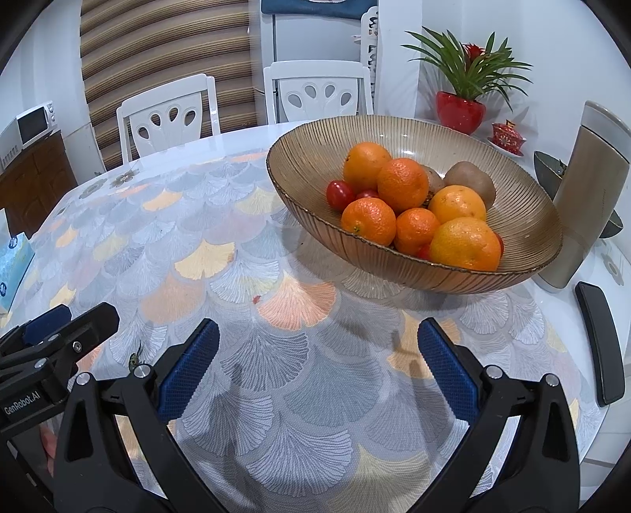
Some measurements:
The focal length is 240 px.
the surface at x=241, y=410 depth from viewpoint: 112 millimetres
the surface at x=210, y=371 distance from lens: 128 millimetres
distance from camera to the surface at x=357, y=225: 170 millimetres
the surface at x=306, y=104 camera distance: 689 millimetres
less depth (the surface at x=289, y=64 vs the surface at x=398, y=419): the surface at x=398, y=419
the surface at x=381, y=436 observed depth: 99 millimetres
